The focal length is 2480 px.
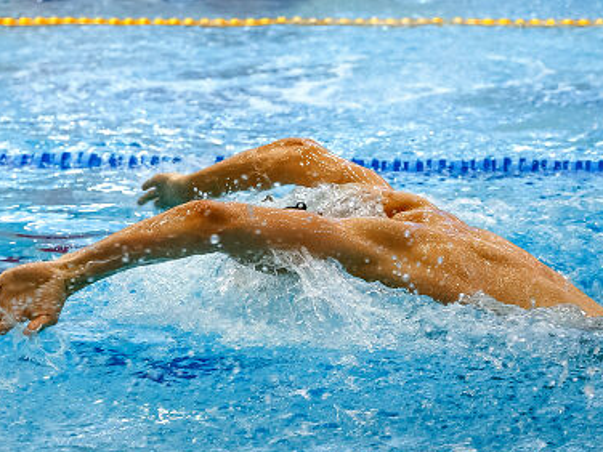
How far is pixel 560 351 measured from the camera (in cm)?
529

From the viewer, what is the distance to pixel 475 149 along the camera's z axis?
855 cm

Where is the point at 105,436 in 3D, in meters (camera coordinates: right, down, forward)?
(-0.40, 0.43, 5.07)

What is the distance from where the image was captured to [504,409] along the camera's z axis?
515 cm

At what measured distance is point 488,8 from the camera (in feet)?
40.6

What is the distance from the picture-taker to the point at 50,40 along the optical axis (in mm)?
11748

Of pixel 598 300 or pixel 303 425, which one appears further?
pixel 598 300

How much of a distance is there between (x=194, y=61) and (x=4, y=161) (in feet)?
8.27

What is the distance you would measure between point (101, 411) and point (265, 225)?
0.65 metres

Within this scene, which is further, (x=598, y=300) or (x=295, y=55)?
(x=295, y=55)

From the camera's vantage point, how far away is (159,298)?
5.99m

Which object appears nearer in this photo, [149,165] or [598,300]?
[598,300]

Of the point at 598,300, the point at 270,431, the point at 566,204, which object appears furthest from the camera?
the point at 566,204

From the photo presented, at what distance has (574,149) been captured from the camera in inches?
335

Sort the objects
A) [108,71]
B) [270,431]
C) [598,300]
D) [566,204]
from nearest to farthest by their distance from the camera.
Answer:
[270,431]
[598,300]
[566,204]
[108,71]

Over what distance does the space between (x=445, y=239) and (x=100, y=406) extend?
821mm

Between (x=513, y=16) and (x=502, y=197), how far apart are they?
4.51 metres

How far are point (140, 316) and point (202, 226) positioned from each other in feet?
3.78

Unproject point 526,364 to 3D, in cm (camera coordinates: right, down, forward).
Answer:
(48, 30, 531)

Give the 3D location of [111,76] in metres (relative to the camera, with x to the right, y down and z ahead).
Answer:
(-0.81, -0.64, 10.52)

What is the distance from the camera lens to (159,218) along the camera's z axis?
4.94 m

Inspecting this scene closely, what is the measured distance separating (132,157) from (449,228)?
326 cm

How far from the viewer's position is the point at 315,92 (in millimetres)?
9980
